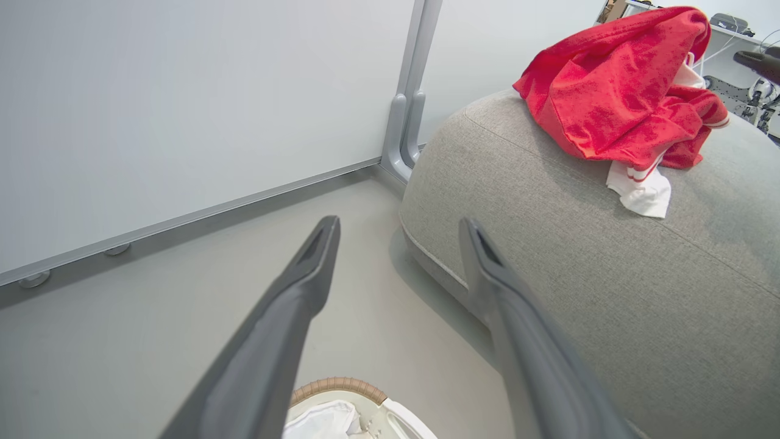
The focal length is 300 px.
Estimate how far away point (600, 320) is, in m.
0.322
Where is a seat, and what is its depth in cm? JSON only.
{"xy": [609, 305], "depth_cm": 31.2}
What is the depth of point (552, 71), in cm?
36.6
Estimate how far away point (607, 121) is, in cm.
29.6
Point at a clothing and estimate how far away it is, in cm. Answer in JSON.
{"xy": [609, 103], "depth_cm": 29.4}
